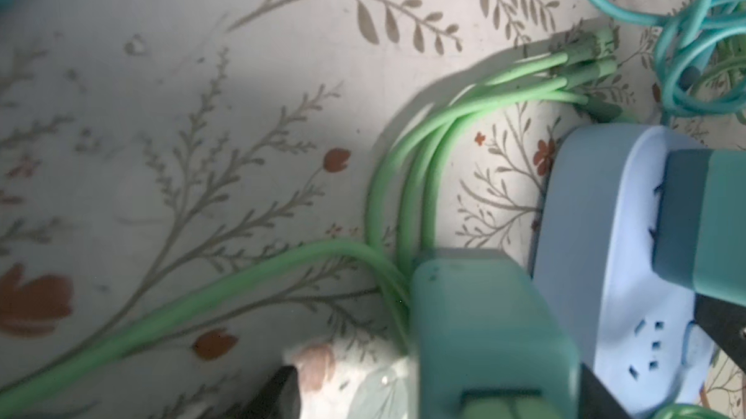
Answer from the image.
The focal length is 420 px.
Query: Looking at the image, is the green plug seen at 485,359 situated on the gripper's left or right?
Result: Right, I think.
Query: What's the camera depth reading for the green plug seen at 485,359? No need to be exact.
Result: 3 inches.
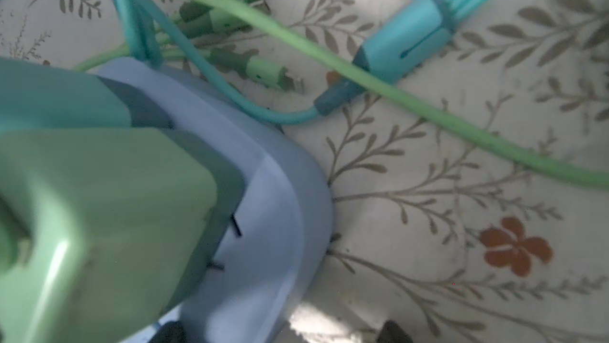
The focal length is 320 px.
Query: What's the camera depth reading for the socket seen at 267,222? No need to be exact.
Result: 3 inches.
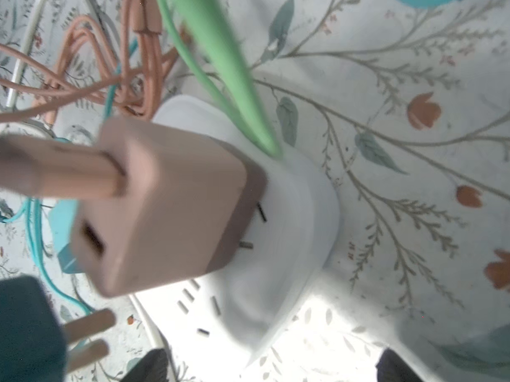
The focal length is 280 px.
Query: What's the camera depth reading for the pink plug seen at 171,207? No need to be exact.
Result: 3 inches.
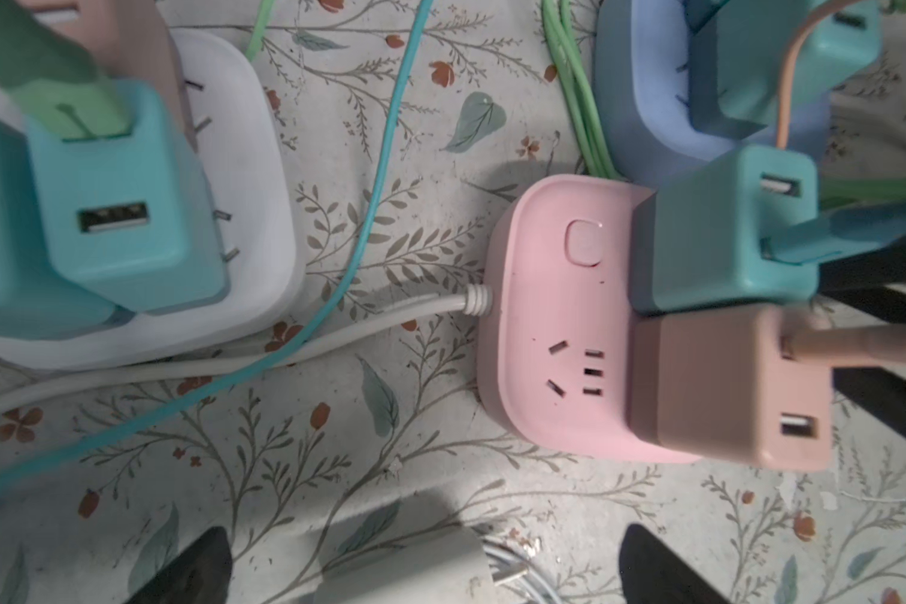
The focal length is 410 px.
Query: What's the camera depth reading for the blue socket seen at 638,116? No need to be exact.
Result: 7 inches.
